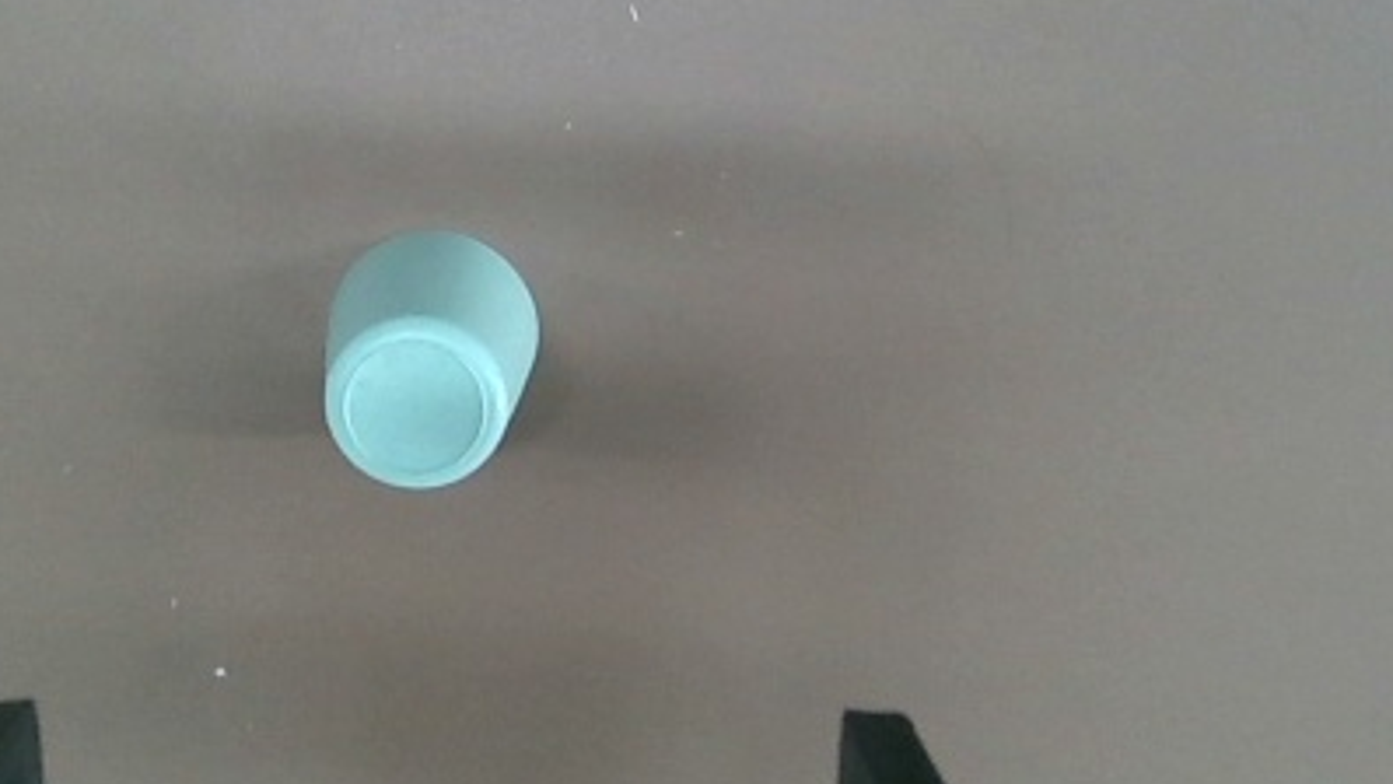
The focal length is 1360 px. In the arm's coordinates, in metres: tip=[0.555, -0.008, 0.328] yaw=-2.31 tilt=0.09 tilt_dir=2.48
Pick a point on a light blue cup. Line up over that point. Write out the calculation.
Light blue cup: at (432, 341)
Where the gripper would land: (498, 229)
Offset right in the picture ≈ -0.019 m
Offset up in the picture ≈ -0.019 m
Picture right, in the arm's axes = (cos(yaw), sin(yaw)) = (cos(-2.31), sin(-2.31)) = (-0.674, -0.739)
Picture up, in the arm's axes = (-sin(yaw), cos(yaw)) = (0.739, -0.674)
Move = offset right * picture right + offset up * picture up = -0.019 * (-0.674, -0.739) + (-0.019) * (0.739, -0.674) = (-0.001, 0.027) m
New position = tip + move = (0.555, -0.008) + (-0.001, 0.027) = (0.554, 0.019) m
Distance to move = sqrt((-0.001)^2 + 0.027^2) = 0.027 m
Already lined up (within 0.02 m)? 0.027 >= 0.02, so no
